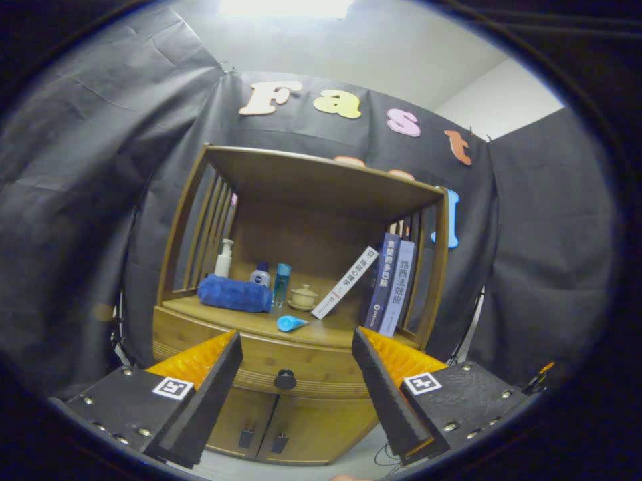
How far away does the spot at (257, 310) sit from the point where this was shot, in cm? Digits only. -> 46.6
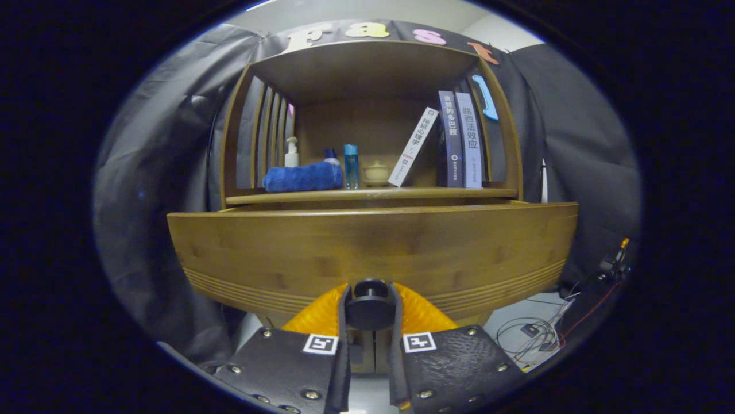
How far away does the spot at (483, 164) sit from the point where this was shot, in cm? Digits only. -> 36.6
